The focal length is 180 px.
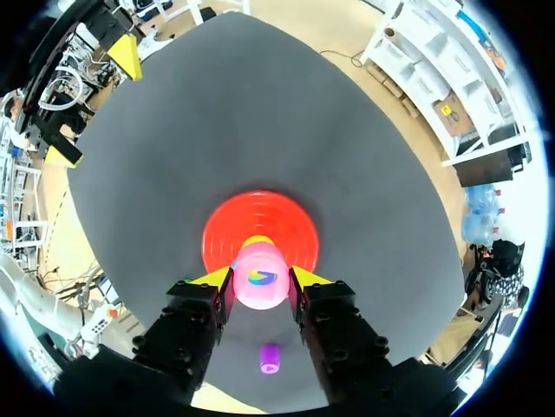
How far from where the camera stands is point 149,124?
277 millimetres

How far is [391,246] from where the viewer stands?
0.852ft

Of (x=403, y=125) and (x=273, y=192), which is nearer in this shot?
(x=273, y=192)

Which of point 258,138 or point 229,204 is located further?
point 258,138

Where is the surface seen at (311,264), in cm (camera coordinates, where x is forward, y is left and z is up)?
(24.2, -6.2, -8.6)

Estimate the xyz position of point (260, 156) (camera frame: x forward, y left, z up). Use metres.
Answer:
(0.270, 0.010, 0.070)

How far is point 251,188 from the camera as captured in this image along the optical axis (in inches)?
10.60

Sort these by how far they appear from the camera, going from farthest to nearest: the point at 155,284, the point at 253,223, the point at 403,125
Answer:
1. the point at 403,125
2. the point at 155,284
3. the point at 253,223

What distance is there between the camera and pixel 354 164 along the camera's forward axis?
266mm

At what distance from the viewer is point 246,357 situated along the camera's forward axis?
0.846ft

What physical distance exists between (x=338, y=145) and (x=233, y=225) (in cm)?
20.2

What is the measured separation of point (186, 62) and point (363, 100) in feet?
1.214

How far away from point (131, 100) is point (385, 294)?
664 mm

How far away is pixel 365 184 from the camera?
0.868 feet

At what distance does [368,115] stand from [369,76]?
1.219 m

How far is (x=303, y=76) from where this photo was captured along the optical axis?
272mm

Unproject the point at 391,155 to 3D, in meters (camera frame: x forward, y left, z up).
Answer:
(0.264, -0.221, 0.085)

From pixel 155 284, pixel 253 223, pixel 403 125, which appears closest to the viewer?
pixel 253 223

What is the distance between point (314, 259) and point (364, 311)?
16.4 cm

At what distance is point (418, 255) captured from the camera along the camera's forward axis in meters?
0.256

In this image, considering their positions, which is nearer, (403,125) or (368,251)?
(368,251)

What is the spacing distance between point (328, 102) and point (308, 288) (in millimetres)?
298

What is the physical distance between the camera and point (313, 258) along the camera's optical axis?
0.797ft
